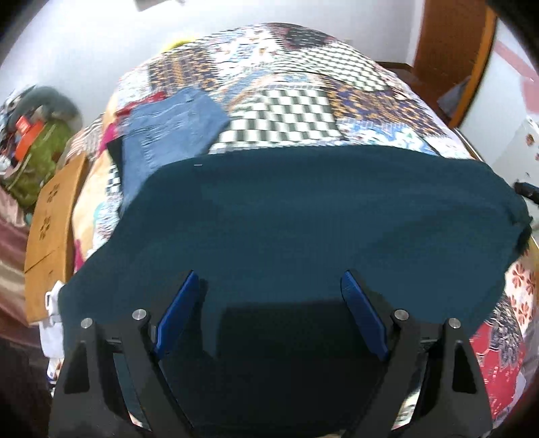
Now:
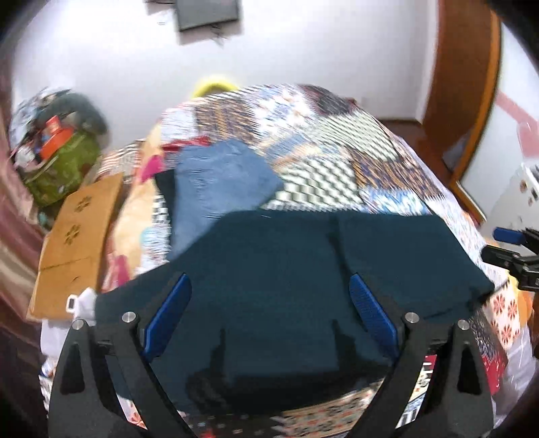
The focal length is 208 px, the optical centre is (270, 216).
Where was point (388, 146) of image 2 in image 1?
[373, 76]
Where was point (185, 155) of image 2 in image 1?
[135, 116]
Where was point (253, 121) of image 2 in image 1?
[213, 66]
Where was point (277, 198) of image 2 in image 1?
[221, 140]
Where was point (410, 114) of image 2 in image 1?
[399, 57]
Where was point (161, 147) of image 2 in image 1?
[116, 114]
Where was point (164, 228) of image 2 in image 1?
[117, 200]
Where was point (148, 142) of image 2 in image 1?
[107, 113]
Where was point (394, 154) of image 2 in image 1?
[381, 85]
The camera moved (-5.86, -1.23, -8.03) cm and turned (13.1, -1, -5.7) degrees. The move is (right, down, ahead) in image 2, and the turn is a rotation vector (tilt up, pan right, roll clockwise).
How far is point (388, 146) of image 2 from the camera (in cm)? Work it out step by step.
Same point in image 1: (373, 76)
Lens distortion: too large to triangulate
Estimated depth ≈ 48.6 cm
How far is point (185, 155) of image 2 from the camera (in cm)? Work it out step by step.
Same point in image 1: (135, 116)
Lens distortion: too large to triangulate
Estimated depth ≈ 47.1 cm
